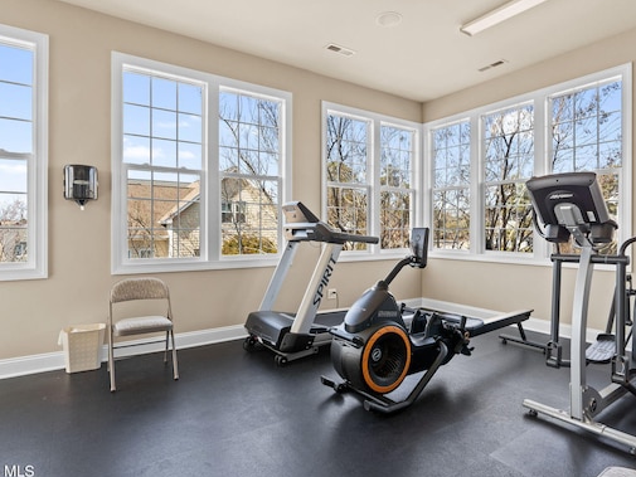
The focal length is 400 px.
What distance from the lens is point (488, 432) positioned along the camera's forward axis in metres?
2.47

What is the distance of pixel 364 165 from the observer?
571 cm

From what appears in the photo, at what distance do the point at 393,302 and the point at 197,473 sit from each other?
164cm

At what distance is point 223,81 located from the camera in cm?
439

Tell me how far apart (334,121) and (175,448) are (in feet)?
14.1

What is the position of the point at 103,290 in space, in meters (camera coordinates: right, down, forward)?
(-2.01, 0.48, 3.78)

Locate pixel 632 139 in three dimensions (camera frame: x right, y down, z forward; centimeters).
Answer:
(318, -101, 396)

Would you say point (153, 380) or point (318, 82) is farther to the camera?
point (318, 82)

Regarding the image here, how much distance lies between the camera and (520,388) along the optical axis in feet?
10.3

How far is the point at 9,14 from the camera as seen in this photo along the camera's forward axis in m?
3.33

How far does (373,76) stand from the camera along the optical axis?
523 centimetres

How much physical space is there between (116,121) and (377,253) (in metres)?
3.64

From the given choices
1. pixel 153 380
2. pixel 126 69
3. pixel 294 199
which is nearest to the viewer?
pixel 153 380

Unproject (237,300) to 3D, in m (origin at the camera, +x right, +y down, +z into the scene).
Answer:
(-0.90, 0.69, 4.51)

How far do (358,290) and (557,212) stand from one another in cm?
333

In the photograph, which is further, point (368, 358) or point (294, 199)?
point (294, 199)

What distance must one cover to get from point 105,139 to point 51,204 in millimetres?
759

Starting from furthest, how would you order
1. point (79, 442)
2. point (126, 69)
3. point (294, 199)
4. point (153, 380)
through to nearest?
point (294, 199), point (126, 69), point (153, 380), point (79, 442)

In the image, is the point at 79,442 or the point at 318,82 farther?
the point at 318,82

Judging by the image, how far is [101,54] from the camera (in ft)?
12.2

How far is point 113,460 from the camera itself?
2.18 m

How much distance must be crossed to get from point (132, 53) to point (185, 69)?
509 mm

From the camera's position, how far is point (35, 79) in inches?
136
